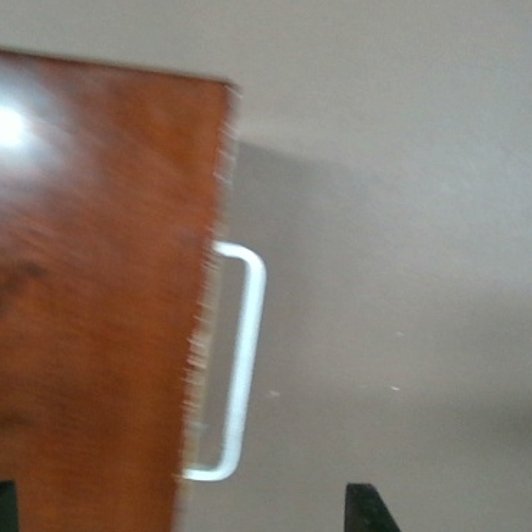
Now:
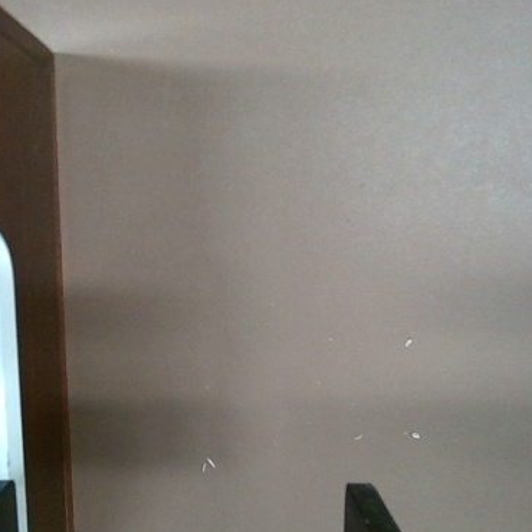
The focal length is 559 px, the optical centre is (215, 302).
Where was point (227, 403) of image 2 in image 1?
[293, 356]
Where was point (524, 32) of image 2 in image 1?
[484, 165]
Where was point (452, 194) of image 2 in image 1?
[435, 249]
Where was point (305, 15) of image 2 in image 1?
[369, 136]
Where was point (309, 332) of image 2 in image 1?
[346, 319]
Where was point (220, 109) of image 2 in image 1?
[313, 183]
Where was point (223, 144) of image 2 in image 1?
[312, 203]
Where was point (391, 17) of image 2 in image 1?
[415, 146]
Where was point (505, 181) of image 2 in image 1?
[465, 245]
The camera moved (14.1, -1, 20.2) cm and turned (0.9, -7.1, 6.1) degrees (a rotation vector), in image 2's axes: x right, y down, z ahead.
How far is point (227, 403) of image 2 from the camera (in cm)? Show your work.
Match in image 1: (293, 356)
Lens distortion: small
Corrected for the turn = (293, 356) rotated by (-0.9, 7.1, -6.1) degrees = (371, 354)
Shift in x = 371 - 227 = 144 px
Pixels from centre = 371 - 215 = 156 px
Depth = (focal length × move right - pixels from centre × move ahead) / shift = (559 × 14.1 - 156 × 20.2) / 144 = (7881.9 - 3151.2) / 144 = 4730.7 / 144 = 32.9 cm
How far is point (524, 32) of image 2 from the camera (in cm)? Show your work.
Match in image 1: (484, 165)
Lens distortion: small
Corrected for the turn = (484, 165) rotated by (-0.9, 7.1, -6.1) degrees = (556, 132)
Shift in y = 132 - 32 = 100 px
Pixels from centre = 132 - 302 = -170 px
Depth = (focal length × move down - pixels from centre × move ahead) / shift = (559 × (-1) - (-170) × 20.2) / 100 = (-559 - (-3434)) / 100 = 2875 / 100 = 28.8 cm
